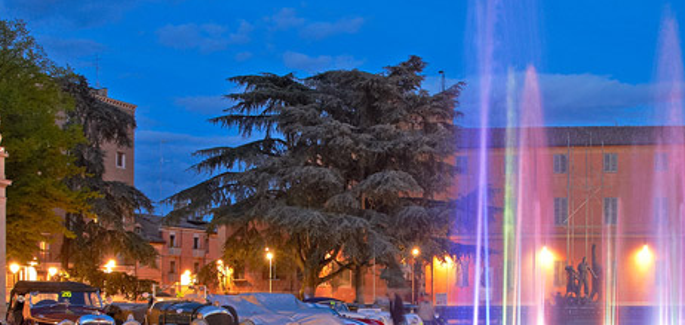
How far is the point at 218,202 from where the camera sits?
155 feet

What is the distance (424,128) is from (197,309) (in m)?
29.5

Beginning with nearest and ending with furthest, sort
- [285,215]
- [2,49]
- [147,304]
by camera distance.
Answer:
[147,304]
[285,215]
[2,49]

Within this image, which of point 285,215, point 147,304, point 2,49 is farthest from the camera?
point 2,49

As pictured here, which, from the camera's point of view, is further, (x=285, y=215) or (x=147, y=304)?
(x=285, y=215)

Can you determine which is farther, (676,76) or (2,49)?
(2,49)

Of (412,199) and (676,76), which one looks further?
(412,199)

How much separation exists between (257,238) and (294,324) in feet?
73.4

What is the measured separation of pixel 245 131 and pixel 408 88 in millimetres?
7312

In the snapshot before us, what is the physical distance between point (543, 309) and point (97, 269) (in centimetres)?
2213

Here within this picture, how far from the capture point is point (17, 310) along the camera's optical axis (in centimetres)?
1926

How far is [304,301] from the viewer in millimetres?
29836

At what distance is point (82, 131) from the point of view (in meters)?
53.6

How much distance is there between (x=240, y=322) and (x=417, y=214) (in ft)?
84.9

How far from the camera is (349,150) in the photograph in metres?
46.3

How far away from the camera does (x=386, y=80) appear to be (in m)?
47.9

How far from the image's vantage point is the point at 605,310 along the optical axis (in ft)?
173

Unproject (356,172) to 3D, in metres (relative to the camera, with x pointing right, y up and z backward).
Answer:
(0.62, -0.46, -48.65)

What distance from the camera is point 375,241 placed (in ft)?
143

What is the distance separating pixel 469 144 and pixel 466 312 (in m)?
10.5

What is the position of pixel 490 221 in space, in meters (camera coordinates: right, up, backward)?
(7.09, -2.85, -53.69)

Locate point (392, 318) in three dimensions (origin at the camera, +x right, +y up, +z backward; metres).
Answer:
(1.58, -4.95, -35.51)

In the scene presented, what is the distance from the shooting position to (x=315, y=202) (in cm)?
4635
